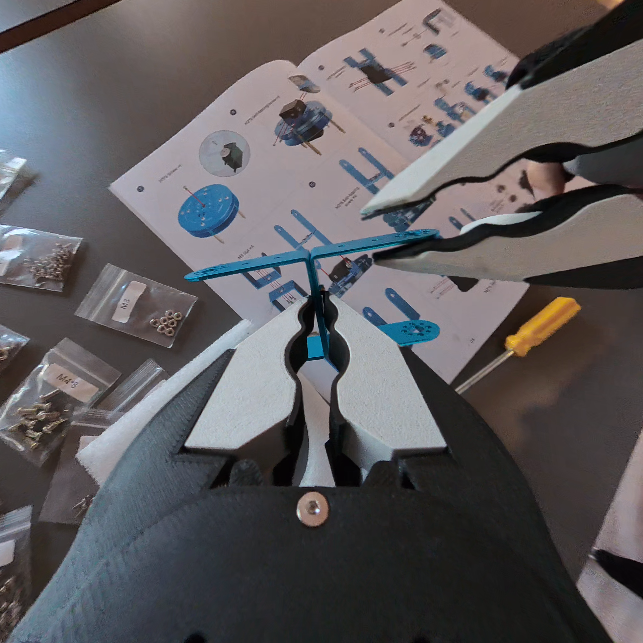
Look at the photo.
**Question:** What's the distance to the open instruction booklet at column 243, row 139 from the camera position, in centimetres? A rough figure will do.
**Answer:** 22

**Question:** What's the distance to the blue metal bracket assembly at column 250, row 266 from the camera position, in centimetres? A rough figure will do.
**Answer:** 13

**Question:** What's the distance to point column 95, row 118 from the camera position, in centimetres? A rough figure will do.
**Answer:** 22

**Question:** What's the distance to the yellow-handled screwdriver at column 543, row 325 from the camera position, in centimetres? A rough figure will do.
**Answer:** 20

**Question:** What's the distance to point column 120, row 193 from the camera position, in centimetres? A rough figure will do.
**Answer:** 20

